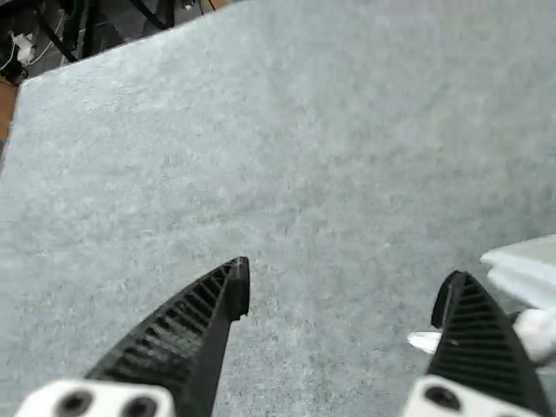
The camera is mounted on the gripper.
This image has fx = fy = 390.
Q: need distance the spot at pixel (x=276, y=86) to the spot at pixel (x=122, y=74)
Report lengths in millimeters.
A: 215 mm
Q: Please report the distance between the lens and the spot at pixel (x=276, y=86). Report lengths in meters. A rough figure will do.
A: 0.41 m
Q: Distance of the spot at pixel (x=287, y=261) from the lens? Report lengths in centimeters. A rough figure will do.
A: 34 cm
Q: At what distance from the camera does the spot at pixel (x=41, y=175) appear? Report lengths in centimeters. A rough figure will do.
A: 48 cm
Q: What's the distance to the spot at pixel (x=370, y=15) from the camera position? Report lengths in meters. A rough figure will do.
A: 0.41 m
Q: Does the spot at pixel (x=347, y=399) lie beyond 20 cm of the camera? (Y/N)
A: Y
